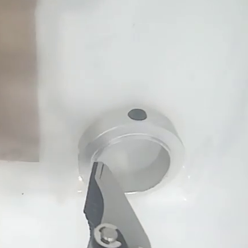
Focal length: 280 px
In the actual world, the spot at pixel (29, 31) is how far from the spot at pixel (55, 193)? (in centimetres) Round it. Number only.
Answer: 10
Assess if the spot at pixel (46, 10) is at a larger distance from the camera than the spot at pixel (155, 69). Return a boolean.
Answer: false
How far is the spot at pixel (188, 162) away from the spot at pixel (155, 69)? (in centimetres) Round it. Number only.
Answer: 6
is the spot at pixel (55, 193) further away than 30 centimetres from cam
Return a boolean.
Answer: false
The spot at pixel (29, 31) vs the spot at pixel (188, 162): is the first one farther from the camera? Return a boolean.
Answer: false
